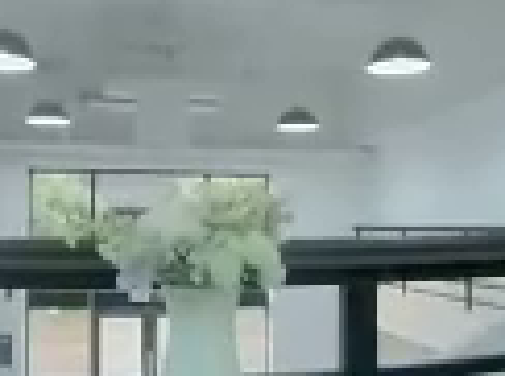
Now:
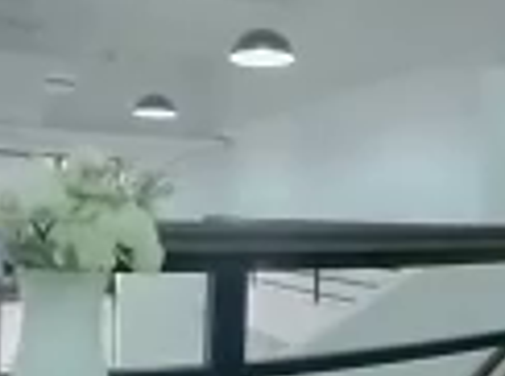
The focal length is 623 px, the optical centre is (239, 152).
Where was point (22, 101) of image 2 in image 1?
[169, 123]
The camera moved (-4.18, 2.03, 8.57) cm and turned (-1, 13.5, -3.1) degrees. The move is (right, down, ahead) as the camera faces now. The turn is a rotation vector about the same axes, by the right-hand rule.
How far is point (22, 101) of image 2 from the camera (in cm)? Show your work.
Match in image 1: (169, 123)
Lens distortion: too large to triangulate
Depth by eye ≈ 613.3 cm
